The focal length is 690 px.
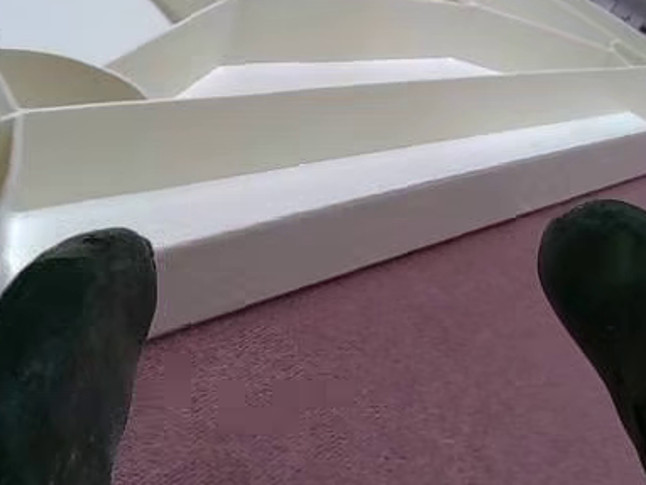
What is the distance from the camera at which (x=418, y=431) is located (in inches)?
7.67

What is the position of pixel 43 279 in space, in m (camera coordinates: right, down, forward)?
(-0.031, 0.004, 0.074)

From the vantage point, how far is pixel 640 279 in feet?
0.270

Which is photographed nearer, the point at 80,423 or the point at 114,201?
the point at 80,423

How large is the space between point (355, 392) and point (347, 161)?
7.6cm

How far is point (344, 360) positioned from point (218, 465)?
5.5cm

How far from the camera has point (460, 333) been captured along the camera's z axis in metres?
0.236

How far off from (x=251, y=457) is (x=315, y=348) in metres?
0.045

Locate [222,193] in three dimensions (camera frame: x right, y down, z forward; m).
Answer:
(-0.028, -0.014, 0.188)

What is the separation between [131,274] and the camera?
87 mm

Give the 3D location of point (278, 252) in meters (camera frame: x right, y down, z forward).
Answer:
(-0.013, 0.003, 0.195)

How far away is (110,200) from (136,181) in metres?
0.011

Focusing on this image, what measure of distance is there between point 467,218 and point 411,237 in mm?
34

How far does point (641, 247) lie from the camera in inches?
3.32

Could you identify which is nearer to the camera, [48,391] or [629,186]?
[48,391]

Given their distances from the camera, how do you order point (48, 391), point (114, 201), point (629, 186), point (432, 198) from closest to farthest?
1. point (48, 391)
2. point (114, 201)
3. point (432, 198)
4. point (629, 186)

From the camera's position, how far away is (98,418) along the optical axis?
0.254ft

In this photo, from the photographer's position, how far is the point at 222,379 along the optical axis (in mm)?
183

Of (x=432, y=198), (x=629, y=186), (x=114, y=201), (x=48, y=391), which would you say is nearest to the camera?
(x=48, y=391)

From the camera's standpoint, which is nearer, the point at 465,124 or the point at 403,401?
the point at 403,401

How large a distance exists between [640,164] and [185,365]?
30.8 cm

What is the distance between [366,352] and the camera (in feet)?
0.694

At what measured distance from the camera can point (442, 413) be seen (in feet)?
0.668
